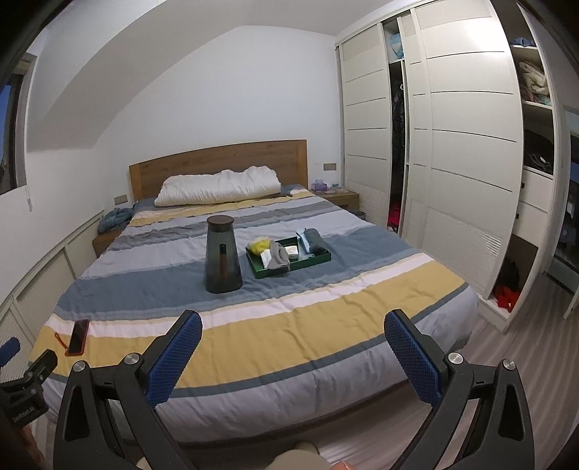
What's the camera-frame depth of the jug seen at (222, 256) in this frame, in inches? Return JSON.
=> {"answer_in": 27.1}
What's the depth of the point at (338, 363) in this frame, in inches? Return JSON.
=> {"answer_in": 19.1}
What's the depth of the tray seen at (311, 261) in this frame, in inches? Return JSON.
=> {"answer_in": 33.5}
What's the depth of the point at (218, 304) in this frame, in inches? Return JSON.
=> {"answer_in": 25.8}
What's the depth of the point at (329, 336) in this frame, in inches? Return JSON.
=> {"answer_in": 21.3}
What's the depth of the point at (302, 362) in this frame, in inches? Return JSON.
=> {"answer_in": 18.9}
